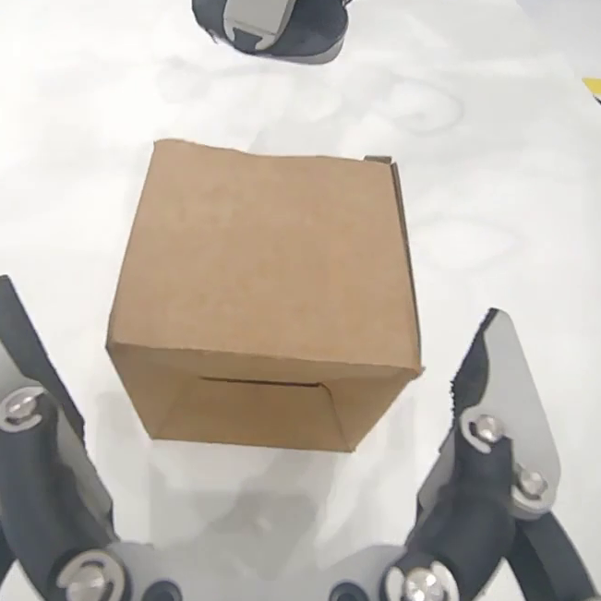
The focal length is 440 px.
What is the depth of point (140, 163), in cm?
26.2
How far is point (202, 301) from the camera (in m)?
0.110
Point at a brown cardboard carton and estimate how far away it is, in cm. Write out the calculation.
Location: (263, 317)
Edge pixels: (118, 285), (414, 307)
Apparent span = sqrt((414 - 118)^2 + (307 - 285)^2) = 297 px
Real span ≈ 7.5 cm
Distance from the camera = focal length * real span / apparent span = 440 * 7.5 / 297 = 11.1 cm
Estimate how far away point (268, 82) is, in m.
0.320
